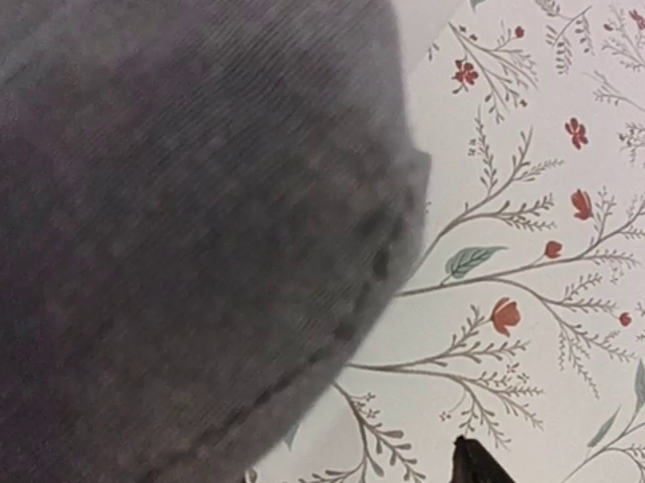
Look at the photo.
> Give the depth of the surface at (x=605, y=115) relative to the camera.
21.7 cm
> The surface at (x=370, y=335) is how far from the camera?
16.7 cm
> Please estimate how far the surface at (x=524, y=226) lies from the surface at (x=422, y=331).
6.9 cm
